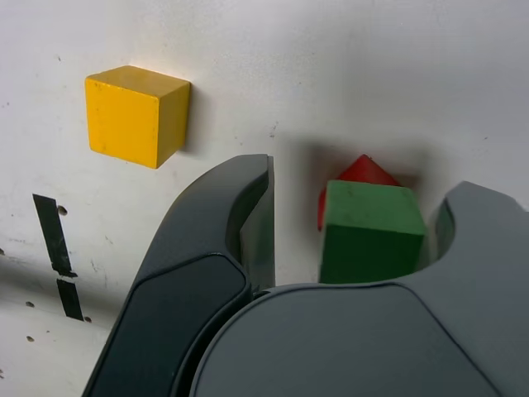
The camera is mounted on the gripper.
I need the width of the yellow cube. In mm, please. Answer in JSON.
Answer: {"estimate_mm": 54}
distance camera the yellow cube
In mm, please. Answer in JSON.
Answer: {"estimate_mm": 159}
